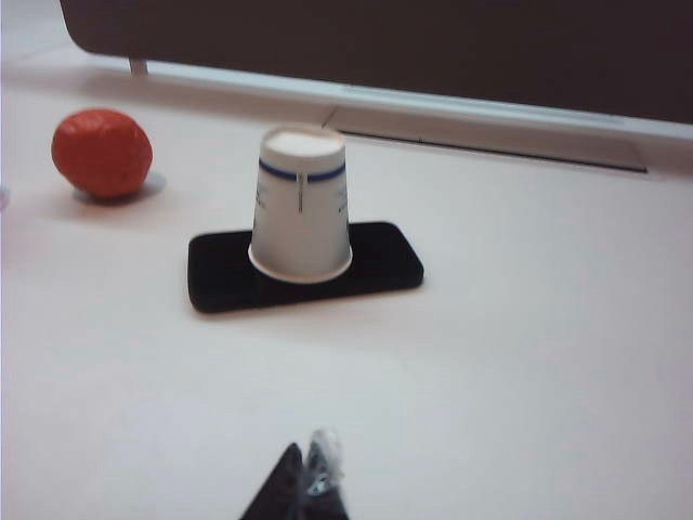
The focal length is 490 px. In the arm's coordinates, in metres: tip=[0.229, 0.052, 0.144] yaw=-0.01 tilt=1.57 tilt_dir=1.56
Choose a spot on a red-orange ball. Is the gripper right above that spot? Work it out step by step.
Red-orange ball: pixel (100, 148)
Where the gripper would land: below the image
Gap right in the image ≈ -0.195 m
Gap up in the image ≈ 0.313 m
Image right, in the arm's axes = (cos(yaw), sin(yaw)) = (cos(-0.01), sin(-0.01)) = (1.000, -0.010)
Image up, in the arm's axes = (-sin(yaw), cos(yaw)) = (0.010, 1.000)
Move = gap right × image right + gap up × image up = -0.195 × (1.000, -0.010) + 0.313 × (0.010, 1.000) = (-0.192, 0.315) m
Goal = tip + move = (0.229, 0.052) + (-0.192, 0.315) = (0.037, 0.367) m
Distance to move = √((-0.192)² + 0.315²) = 0.369 m
Lined up (within 0.02 m)? 0.369 ≥ 0.02, so no
